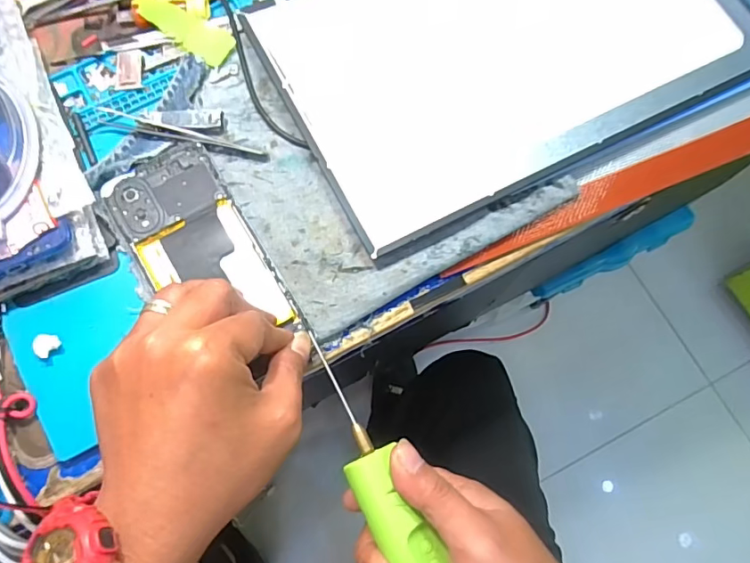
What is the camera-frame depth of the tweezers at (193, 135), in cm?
34.4
